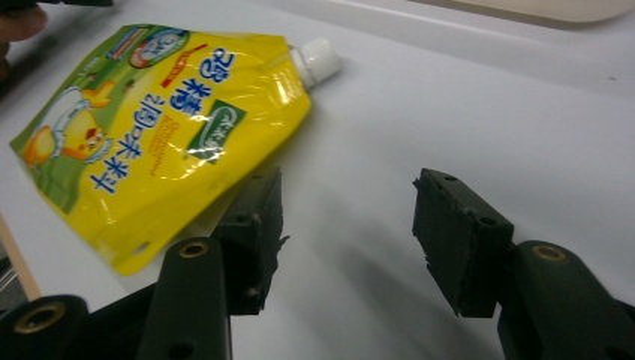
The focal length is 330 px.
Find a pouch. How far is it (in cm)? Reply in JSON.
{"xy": [152, 143], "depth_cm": 16.9}
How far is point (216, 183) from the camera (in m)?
0.153
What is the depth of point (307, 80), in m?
0.174
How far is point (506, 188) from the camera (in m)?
0.128
